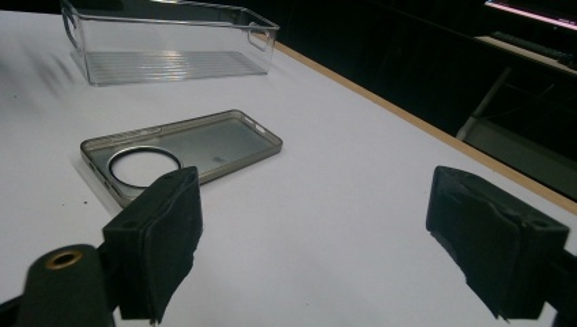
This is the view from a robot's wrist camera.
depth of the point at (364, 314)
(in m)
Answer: 0.188
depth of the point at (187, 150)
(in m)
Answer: 0.275
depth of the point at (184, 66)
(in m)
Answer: 0.393
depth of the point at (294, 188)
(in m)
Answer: 0.270
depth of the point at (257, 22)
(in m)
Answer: 0.455
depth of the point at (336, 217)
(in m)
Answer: 0.253
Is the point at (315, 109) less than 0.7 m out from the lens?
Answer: yep
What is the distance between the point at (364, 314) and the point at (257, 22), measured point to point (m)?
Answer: 0.422
